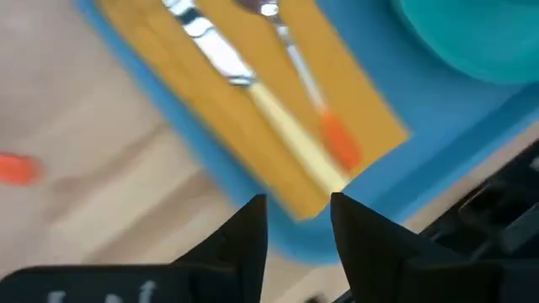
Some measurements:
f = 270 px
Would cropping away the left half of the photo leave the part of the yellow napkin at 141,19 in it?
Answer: no
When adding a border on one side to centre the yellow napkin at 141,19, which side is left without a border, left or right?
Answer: right
